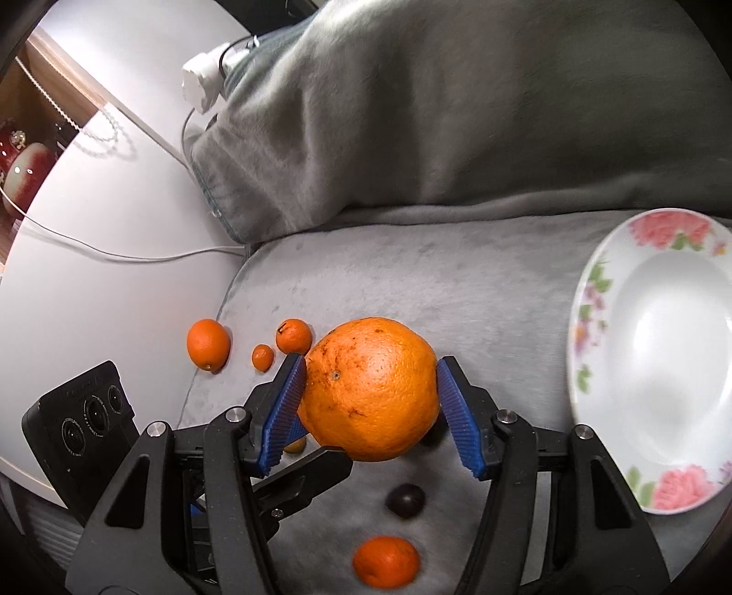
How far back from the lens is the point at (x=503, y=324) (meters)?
0.172 m
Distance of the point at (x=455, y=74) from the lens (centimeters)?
12.9 cm
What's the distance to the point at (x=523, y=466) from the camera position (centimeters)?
5.3 cm
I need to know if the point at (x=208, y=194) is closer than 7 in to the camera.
Nope
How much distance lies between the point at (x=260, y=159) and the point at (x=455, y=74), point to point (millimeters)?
223 mm
